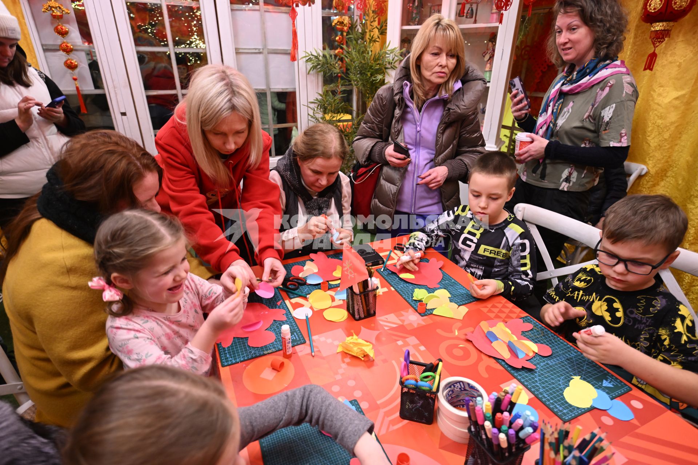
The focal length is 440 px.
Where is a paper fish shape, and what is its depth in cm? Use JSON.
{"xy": [504, 340], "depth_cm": 94.2}
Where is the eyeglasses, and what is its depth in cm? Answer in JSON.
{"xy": [627, 263], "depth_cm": 95.2}
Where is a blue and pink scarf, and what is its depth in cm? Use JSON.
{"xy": [573, 86], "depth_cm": 139.4}
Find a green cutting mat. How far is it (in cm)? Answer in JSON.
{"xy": [560, 372], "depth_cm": 87.0}
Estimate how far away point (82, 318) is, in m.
0.84
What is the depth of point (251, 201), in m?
1.33
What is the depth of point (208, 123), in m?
1.11
